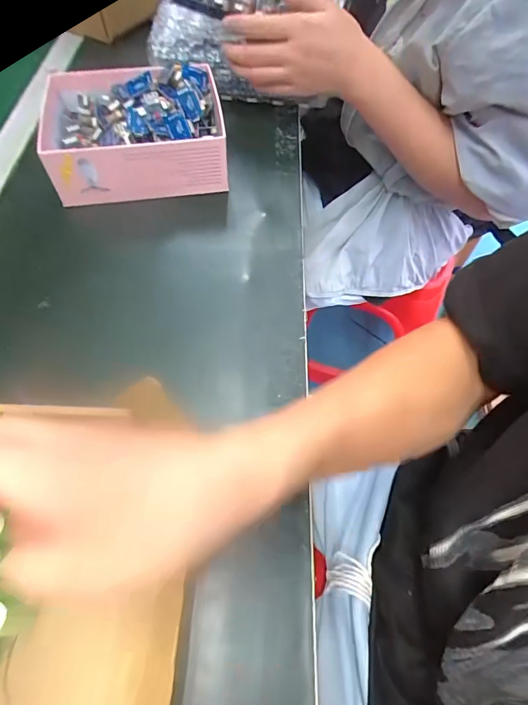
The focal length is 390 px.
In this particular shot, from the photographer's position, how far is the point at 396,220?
576 millimetres

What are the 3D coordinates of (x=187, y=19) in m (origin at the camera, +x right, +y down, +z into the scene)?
(-0.085, -0.373, 0.439)

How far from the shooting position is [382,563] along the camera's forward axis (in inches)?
14.00

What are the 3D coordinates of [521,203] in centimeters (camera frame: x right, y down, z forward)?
(28.1, -16.3, 42.7)

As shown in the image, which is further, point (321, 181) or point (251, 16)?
point (321, 181)

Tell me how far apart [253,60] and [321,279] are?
0.958ft

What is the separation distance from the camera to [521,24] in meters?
0.318

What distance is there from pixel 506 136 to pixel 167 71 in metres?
0.345

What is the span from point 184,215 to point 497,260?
281 millimetres

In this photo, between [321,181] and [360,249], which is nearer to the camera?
[360,249]

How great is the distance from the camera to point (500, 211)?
0.446 meters

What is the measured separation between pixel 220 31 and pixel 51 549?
515mm

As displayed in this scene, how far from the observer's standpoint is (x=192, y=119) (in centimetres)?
38.8

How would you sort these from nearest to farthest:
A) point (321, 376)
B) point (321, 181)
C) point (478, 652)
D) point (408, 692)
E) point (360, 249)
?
point (478, 652) → point (408, 692) → point (360, 249) → point (321, 181) → point (321, 376)

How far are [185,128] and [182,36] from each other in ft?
0.582

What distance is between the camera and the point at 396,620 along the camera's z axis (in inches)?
12.72

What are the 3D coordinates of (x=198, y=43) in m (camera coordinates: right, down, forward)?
(-0.076, -0.358, 0.454)

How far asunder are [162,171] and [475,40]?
0.973 feet

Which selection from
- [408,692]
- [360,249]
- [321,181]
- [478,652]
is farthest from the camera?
[321,181]

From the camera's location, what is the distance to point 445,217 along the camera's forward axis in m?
0.578

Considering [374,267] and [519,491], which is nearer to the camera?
[519,491]

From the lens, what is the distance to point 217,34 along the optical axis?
439 mm

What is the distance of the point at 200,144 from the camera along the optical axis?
0.353 metres
